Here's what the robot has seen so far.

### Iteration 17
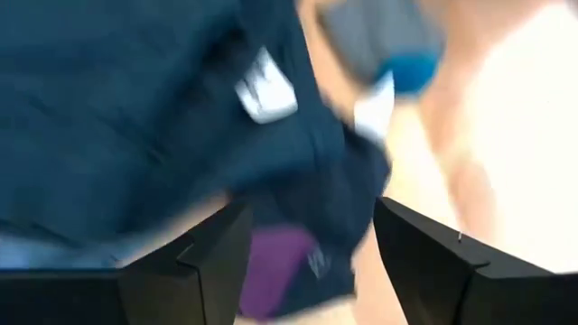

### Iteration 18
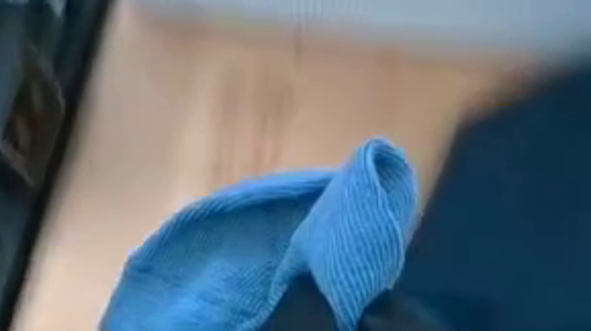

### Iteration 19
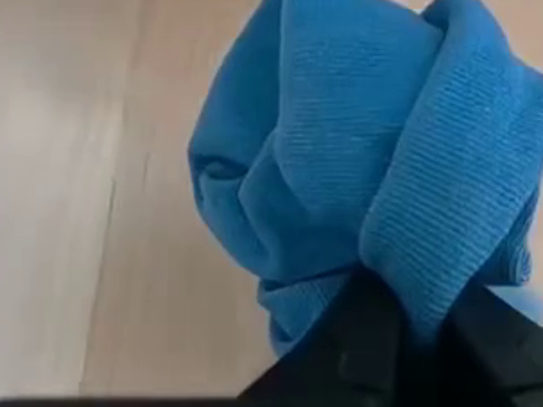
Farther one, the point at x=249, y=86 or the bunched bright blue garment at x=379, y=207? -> The point at x=249, y=86.
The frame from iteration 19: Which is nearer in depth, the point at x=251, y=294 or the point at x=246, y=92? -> The point at x=246, y=92.
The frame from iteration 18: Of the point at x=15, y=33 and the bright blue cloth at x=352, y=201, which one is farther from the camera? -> The point at x=15, y=33.
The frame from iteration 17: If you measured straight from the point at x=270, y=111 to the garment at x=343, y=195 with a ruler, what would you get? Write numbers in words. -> Three inches.
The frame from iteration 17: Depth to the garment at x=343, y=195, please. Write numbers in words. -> Seven inches.
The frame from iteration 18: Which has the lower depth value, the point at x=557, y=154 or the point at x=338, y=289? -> The point at x=338, y=289.
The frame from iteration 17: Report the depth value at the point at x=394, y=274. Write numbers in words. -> Four inches.
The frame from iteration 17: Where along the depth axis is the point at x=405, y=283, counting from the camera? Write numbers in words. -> Three inches.
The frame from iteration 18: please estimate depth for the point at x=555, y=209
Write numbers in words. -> Ten inches.
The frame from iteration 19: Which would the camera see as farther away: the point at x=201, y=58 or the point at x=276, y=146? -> The point at x=201, y=58.
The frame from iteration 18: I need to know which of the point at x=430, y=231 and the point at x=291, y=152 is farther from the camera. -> The point at x=291, y=152.
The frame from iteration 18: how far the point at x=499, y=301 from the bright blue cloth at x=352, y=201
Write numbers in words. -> Six inches.
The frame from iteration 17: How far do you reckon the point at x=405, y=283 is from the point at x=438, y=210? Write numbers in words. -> Six inches.
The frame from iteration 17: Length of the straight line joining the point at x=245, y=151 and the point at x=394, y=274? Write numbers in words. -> Four inches.
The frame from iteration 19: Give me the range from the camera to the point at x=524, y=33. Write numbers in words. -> Ten inches.
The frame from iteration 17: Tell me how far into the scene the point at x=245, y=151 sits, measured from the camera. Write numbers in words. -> Seven inches.
